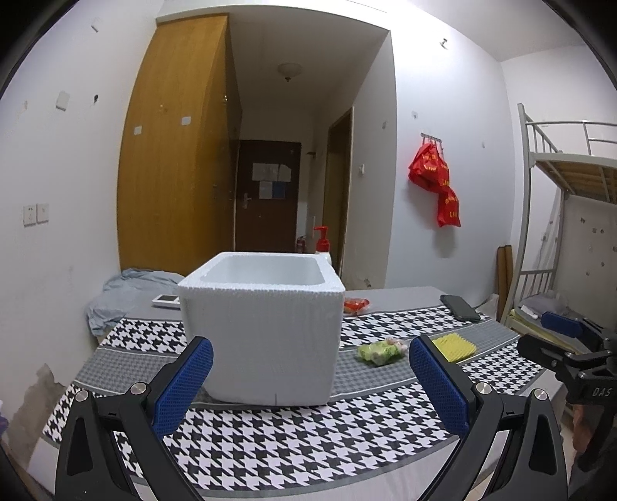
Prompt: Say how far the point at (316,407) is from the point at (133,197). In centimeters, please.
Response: It comes to 159.6 cm.

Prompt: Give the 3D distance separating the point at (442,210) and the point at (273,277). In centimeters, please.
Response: My estimate is 153.5 cm.

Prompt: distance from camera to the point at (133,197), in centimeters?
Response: Approximately 117.1 cm.

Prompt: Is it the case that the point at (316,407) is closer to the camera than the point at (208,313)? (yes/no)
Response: No.

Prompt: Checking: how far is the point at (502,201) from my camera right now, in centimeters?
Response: It's 167.1 cm away.

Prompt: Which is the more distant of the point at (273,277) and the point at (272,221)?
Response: The point at (272,221) is further away.

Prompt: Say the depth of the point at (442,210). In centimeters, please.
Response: Approximately 146.7 cm.

